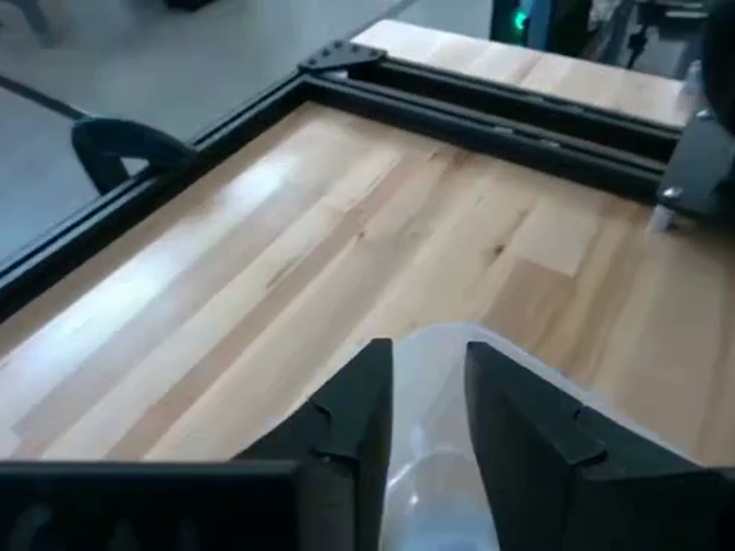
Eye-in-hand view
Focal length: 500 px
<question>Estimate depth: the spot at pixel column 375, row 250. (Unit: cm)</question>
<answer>About 32.9 cm</answer>
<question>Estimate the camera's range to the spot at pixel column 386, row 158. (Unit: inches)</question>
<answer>About 15.8 in</answer>
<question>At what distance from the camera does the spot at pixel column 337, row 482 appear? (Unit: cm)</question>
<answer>About 4.5 cm</answer>
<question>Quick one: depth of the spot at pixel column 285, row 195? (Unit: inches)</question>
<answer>About 14.8 in</answer>
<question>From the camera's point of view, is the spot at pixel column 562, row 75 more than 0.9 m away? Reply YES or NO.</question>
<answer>NO</answer>
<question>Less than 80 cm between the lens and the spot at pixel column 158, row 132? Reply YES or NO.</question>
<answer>YES</answer>
